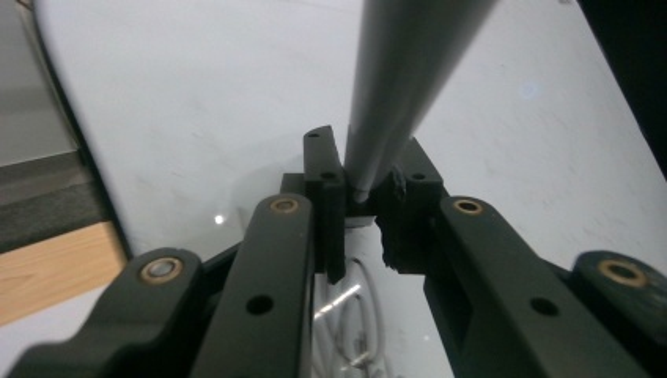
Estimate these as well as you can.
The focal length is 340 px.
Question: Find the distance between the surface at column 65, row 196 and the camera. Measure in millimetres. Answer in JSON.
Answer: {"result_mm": 1225}

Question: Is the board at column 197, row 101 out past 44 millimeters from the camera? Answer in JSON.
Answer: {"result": true}

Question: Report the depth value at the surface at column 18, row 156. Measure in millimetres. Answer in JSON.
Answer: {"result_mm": 1198}

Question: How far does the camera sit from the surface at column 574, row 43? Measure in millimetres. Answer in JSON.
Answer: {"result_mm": 281}

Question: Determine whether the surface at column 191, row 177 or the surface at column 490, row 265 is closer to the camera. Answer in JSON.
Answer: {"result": "surface at column 490, row 265"}

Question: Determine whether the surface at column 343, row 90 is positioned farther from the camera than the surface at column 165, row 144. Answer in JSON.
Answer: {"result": true}

